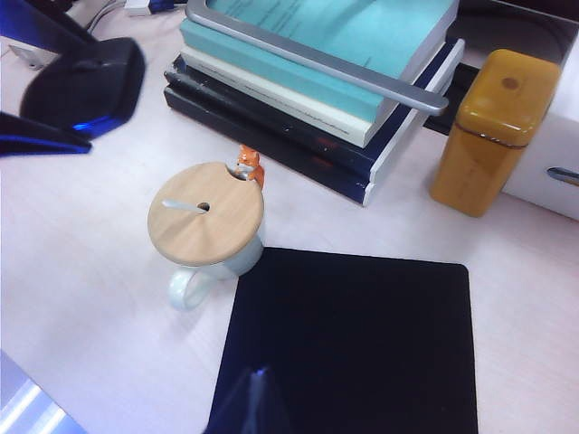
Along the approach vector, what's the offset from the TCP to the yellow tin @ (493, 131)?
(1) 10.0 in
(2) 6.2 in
1
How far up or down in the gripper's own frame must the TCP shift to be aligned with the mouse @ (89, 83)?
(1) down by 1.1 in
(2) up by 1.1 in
2
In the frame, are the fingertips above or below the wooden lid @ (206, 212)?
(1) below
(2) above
1
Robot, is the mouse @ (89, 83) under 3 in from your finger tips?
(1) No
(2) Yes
1
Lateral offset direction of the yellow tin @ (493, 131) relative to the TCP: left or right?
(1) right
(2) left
1
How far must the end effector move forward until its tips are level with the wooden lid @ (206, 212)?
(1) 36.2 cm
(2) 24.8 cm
2
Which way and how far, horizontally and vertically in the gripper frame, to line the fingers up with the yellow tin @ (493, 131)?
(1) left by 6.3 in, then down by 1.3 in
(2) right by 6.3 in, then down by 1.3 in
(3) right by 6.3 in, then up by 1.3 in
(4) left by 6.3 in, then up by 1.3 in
2
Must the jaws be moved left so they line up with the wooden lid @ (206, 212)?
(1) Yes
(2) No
1
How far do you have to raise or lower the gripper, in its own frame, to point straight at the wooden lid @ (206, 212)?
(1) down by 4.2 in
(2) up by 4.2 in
1
